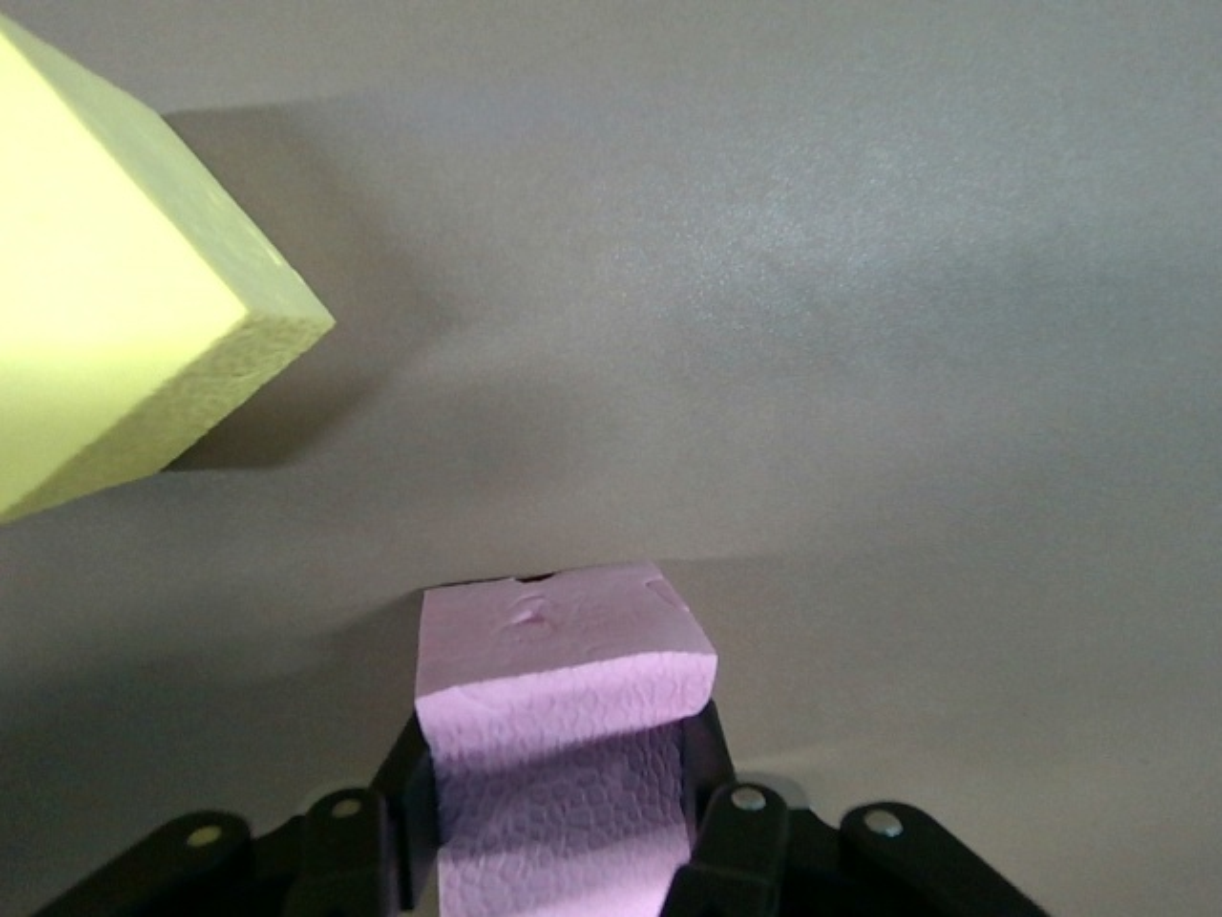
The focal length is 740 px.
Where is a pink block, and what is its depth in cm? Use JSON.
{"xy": [558, 682], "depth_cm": 13.6}
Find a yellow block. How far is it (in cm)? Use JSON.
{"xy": [149, 306], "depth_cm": 12.4}
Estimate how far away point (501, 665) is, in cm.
14.0
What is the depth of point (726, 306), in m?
0.192
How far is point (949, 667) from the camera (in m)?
0.216
